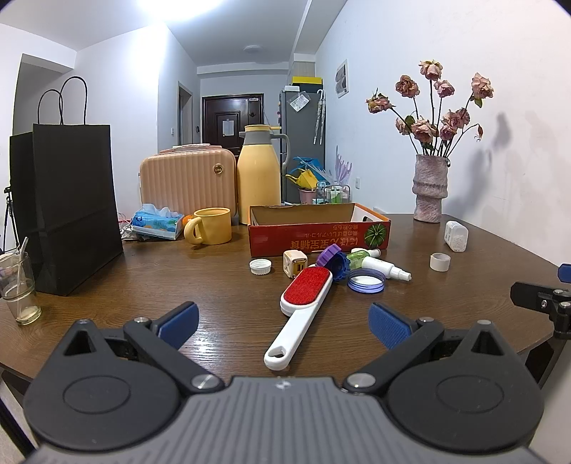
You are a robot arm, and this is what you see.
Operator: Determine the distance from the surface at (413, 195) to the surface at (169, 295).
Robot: I'd say 1338 millimeters.
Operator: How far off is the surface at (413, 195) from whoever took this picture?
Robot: 1340 millimeters from the camera.
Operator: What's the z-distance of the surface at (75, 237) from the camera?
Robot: Its depth is about 421 millimeters.
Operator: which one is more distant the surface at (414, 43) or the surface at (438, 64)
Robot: I'd go with the surface at (414, 43).
